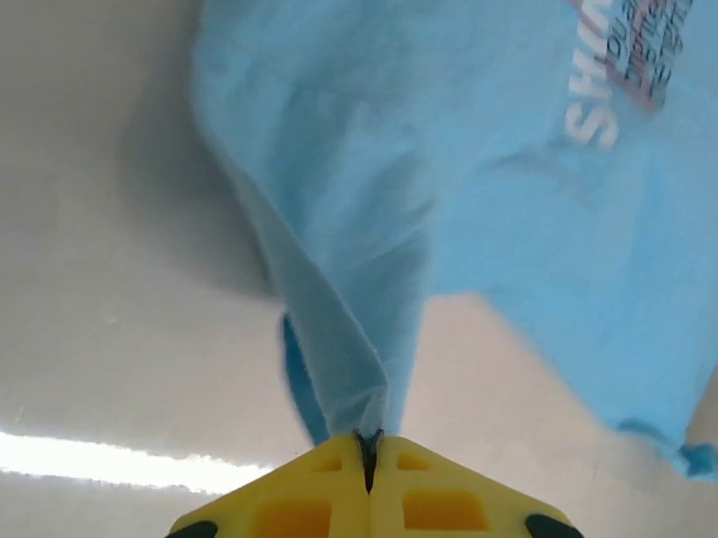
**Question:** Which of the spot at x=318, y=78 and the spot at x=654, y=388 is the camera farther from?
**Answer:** The spot at x=654, y=388

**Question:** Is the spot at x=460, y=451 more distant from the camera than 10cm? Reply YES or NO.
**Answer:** YES

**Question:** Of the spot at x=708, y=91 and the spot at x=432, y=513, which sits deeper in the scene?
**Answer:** The spot at x=708, y=91

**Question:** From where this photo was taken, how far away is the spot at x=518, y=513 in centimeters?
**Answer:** Roughly 6cm

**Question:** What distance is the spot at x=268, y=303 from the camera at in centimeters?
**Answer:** Roughly 21cm

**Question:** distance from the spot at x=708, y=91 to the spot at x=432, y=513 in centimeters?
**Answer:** Roughly 41cm

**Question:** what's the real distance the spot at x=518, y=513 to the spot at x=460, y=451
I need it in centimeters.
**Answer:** Roughly 25cm

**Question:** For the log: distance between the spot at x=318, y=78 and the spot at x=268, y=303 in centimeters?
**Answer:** Roughly 10cm

